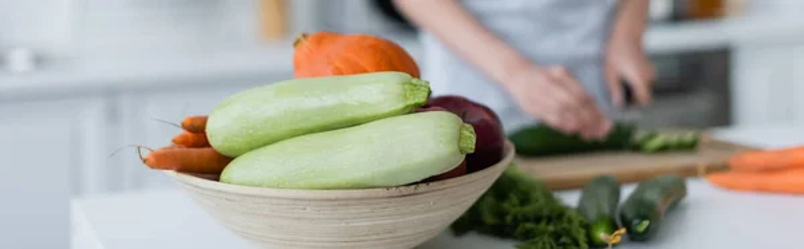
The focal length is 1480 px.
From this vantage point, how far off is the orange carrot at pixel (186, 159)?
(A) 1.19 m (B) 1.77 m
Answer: (A)
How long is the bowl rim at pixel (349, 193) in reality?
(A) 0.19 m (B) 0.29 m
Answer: (B)
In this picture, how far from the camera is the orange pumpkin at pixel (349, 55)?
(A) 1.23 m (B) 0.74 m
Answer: (A)
